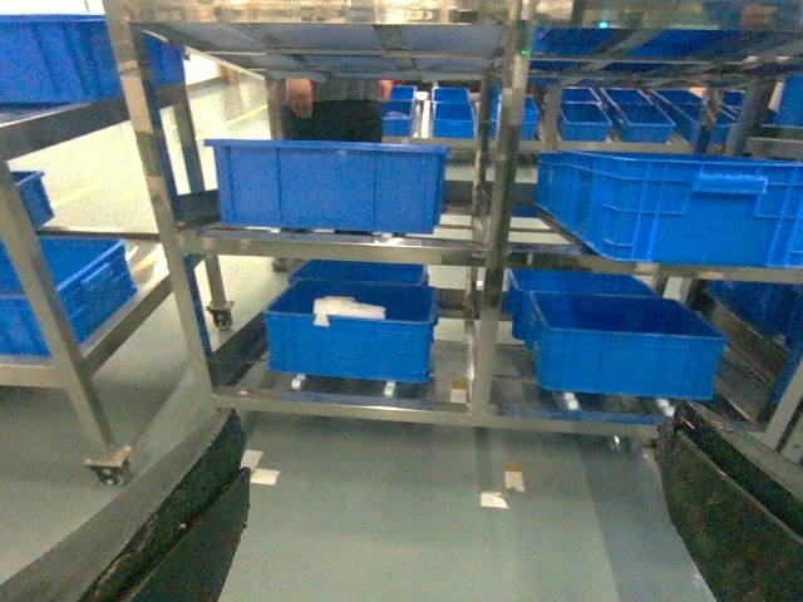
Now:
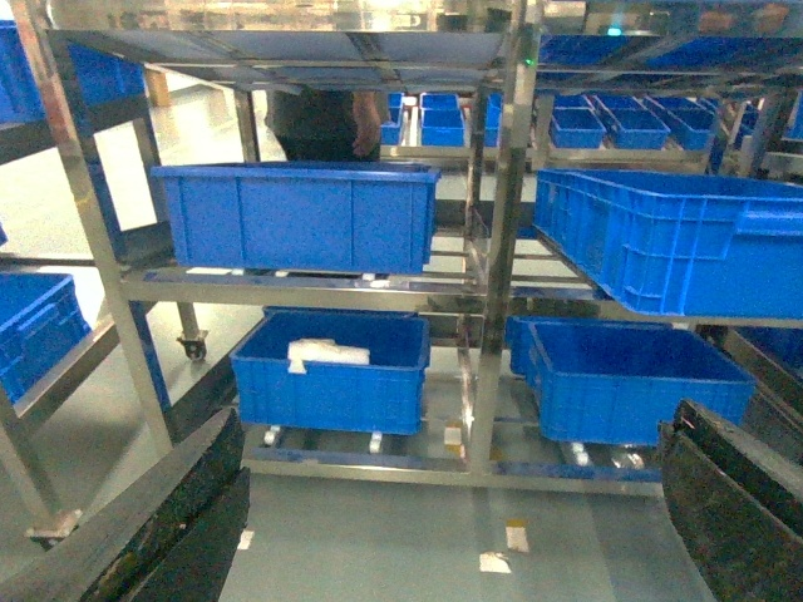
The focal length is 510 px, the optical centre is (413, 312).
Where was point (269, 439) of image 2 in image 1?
[295, 385]
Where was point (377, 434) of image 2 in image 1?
[390, 382]
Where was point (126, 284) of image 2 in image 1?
[181, 238]
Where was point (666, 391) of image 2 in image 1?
[648, 345]
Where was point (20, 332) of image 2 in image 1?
[83, 285]
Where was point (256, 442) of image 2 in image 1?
[285, 387]
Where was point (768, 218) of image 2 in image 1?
[718, 179]
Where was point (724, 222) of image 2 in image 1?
[683, 182]
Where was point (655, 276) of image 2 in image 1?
[627, 228]
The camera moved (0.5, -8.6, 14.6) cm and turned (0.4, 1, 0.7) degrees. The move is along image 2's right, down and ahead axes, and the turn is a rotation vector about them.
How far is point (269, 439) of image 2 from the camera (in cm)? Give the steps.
Match in image 1: (295, 385)
Lens distortion: small
Without the rotation = (295, 385) rotated by (-0.4, -1, -0.7) degrees = (286, 390)
Disparity in y = 390 - 439 = -49 px
Pixels from centre = 390 - 312 = 78 px
Depth = (focal length * move down - pixels from centre * move ahead) / disparity = (510 * (-8.6) - 78 * 14.6) / (-49) = (-4386 - 1138.8) / (-49) = -5524.8 / (-49) = 112.8 cm
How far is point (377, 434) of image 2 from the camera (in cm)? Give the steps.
Match in image 1: (390, 382)
Lens distortion: small
Without the rotation = (390, 382) rotated by (-0.4, -1, -0.7) degrees = (382, 386)
Disparity in y = 386 - 434 = -48 px
Pixels from centre = 386 - 312 = 74 px
Depth = (focal length * move down - pixels from centre * move ahead) / disparity = (510 * (-8.6) - 74 * 14.6) / (-48) = (-4386 - 1080.4) / (-48) = -5466.4 / (-48) = 113.9 cm
